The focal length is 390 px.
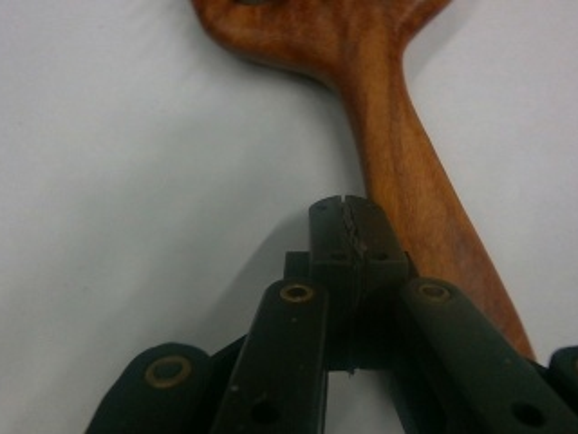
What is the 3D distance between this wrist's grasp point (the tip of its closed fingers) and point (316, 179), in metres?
0.020

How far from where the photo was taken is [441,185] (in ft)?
0.288

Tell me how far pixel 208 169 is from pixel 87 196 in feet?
0.122

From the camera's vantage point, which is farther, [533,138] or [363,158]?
[533,138]

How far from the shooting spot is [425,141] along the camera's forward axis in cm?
9.0

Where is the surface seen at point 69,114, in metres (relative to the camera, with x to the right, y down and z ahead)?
(-0.069, -0.032, 0.125)

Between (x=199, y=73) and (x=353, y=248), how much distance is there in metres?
0.082

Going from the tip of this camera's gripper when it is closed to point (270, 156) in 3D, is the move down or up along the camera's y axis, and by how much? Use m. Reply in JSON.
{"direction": "up", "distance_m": 0.026}

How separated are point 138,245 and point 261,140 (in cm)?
4.8

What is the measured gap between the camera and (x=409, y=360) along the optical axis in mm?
68

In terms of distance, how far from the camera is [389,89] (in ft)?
0.302

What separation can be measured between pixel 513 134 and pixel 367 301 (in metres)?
0.079

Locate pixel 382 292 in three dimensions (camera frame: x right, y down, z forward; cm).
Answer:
(1.8, 1.4, 7.3)

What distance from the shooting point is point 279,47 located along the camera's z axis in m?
0.101

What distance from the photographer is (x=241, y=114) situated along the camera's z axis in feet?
0.398

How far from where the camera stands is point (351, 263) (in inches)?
2.82

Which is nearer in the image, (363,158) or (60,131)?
(363,158)

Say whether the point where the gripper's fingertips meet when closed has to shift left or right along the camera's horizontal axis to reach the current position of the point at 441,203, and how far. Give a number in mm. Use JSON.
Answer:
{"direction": "right", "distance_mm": 20}

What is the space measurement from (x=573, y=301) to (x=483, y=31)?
0.086 metres

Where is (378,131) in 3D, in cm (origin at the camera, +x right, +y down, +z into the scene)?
(2.1, -2.0, 9.0)

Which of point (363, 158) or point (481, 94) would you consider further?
point (481, 94)

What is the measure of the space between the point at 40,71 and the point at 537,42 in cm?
15.8

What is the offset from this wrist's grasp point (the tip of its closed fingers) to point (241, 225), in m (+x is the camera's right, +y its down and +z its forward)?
(-0.028, -0.005, 0.003)

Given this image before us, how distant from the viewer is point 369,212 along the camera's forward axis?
8.7 cm

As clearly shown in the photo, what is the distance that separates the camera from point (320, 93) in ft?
0.397
